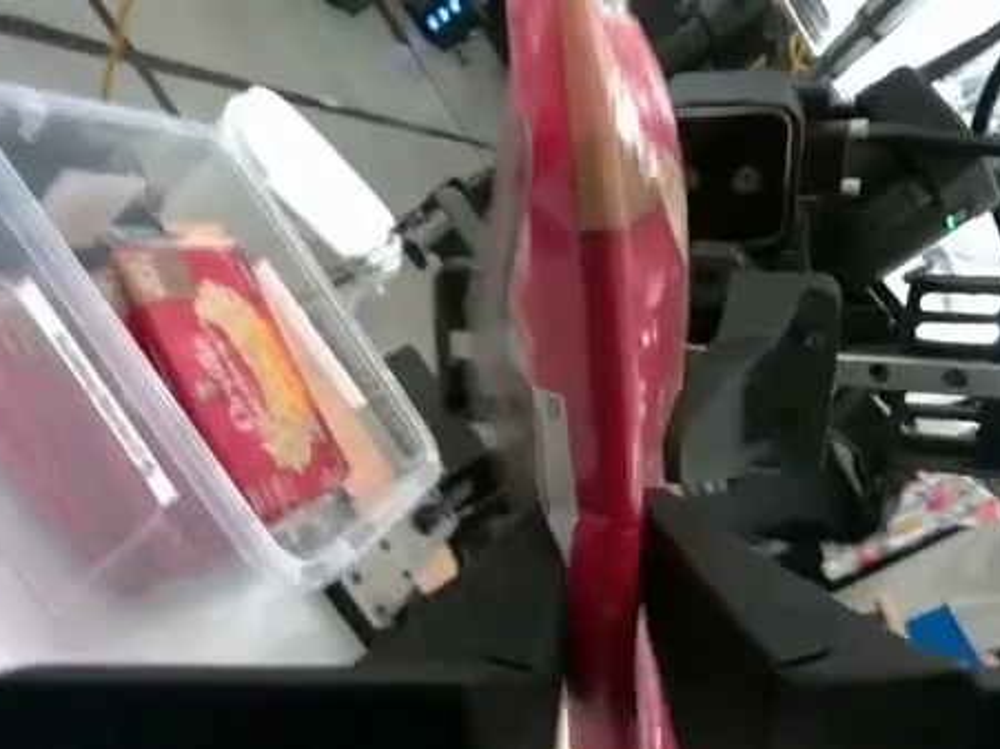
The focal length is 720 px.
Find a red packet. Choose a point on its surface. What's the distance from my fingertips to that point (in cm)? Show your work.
Where the fingertips would meet: pixel (604, 532), depth ≈ 11.0 cm
Red packet: pixel (205, 322), depth ≈ 37.7 cm
Ahead = object depth − fingertip depth = 37.7 − 11.0 = 26.7 cm
Right of the fingertips ≈ -18.5 cm
Down from the fingertips ≈ -6.3 cm
Distance = √(ahead² + right² + down²) = √(26.7² + (-18.5)² + (-6.3)²) = 33.1 cm
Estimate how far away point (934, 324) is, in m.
0.22
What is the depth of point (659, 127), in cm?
9.2
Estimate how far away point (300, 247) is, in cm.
45.0
